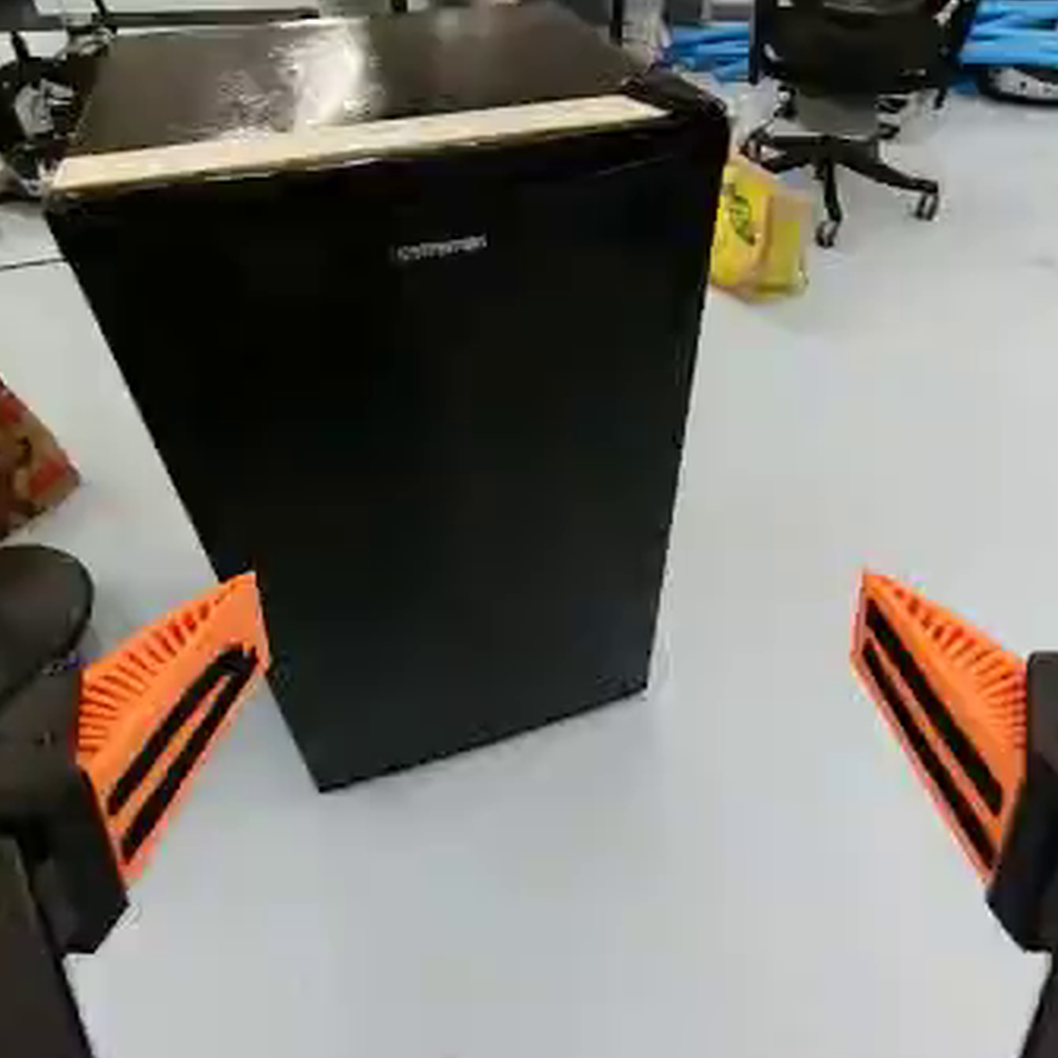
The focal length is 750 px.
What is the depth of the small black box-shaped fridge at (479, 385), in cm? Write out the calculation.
True size ~ 43.9 cm
Opposite edges: (143, 421), (696, 362)
Size in the image = sqrt((696 - 143)**2 + (421 - 362)**2) = 556 px
Depth = focal length * true size / size in the image = 750 * 43.9 / 556 = 59.2 cm
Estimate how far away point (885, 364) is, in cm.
158.6
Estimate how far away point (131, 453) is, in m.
1.414
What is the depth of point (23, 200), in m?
2.275
